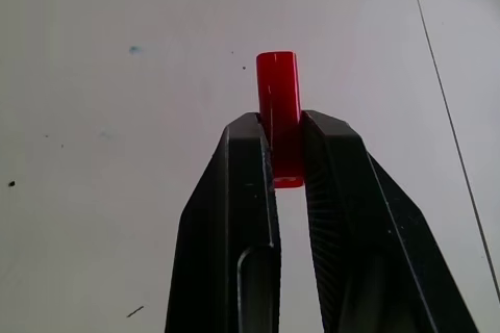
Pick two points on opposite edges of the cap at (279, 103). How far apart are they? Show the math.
Actual span: about 3.3 cm
Endpoints: (276, 51), (286, 188)
Span in the image = sqrt((286 - 276)^2 + (188 - 51)^2) = 137 px
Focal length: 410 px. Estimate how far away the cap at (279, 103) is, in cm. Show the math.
Distance from the camera = focal length * actual span / span in the image = 410 * 3.3 / 137 = 9.9 cm
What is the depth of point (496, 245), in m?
0.213
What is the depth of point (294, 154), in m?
0.094
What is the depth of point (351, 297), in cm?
6.2
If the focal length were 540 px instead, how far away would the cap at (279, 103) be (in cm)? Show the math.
Distance from the camera = focal length * actual span / span in the image = 540 * 3.3 / 137 = 13.0 cm
